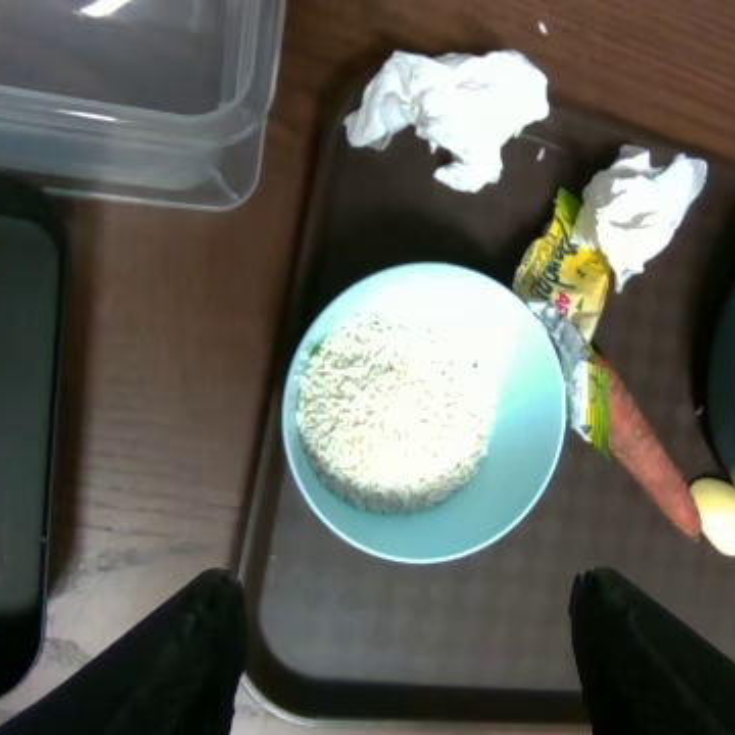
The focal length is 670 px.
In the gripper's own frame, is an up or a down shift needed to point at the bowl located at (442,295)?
down
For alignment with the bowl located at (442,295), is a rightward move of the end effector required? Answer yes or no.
yes
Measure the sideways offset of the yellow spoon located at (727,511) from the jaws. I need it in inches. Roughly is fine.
right: 7 in
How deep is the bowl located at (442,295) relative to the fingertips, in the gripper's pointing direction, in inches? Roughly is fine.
around 8 in
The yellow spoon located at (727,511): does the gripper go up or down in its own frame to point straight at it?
down
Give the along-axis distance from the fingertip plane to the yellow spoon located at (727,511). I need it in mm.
around 212 mm
